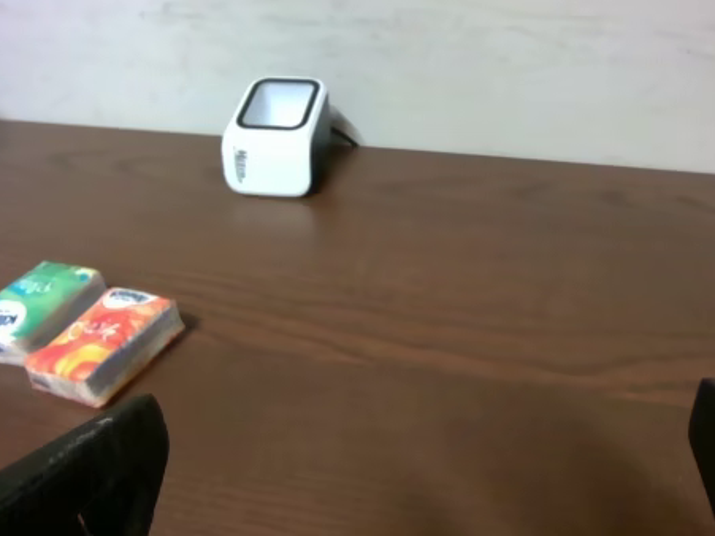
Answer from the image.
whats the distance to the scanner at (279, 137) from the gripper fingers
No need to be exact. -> About 43cm from the scanner at (279, 137).
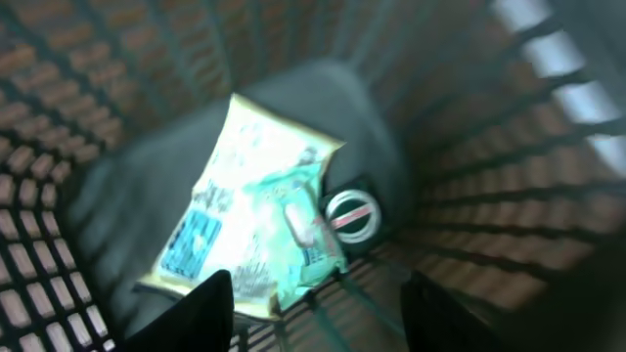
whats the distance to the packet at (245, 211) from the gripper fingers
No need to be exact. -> About 23cm from the packet at (245, 211).
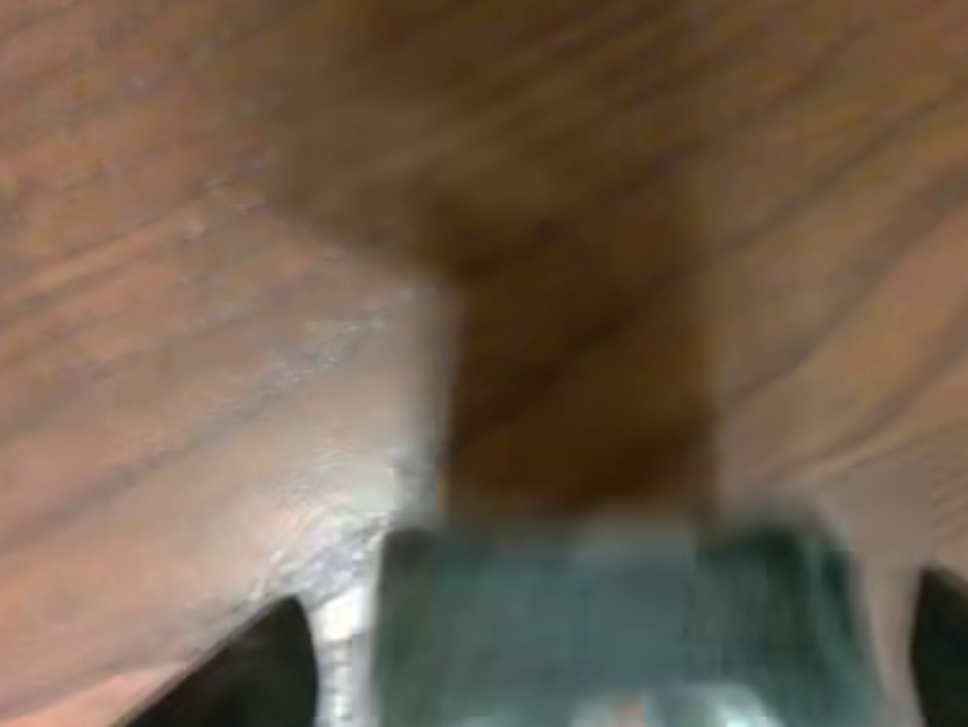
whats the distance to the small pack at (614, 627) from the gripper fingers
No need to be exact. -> About 5cm from the small pack at (614, 627).
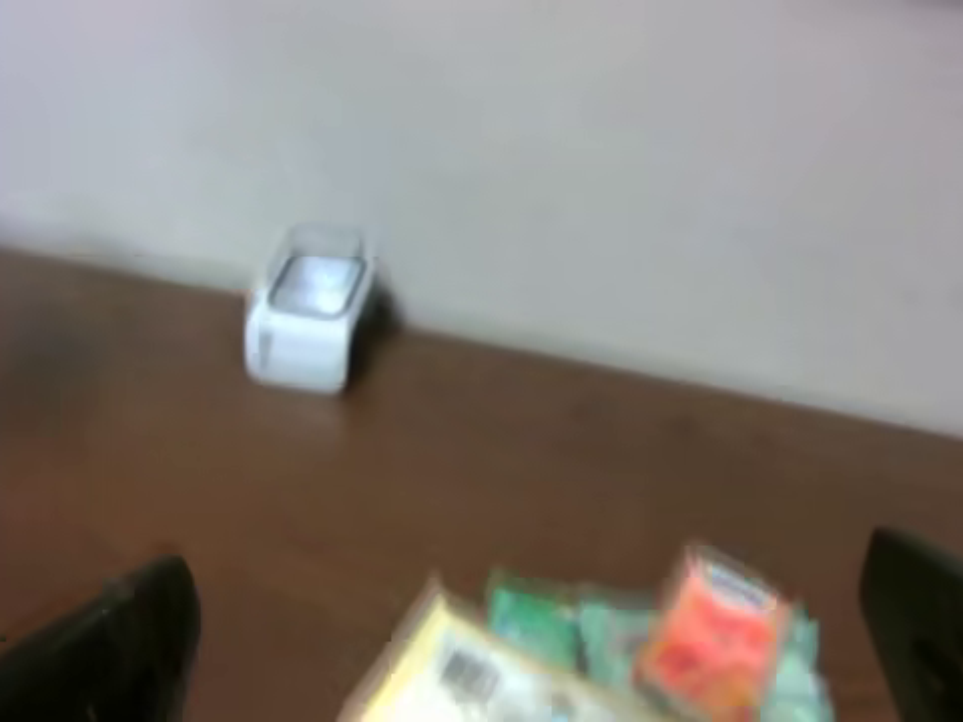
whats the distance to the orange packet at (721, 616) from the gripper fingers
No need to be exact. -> About 25cm from the orange packet at (721, 616).
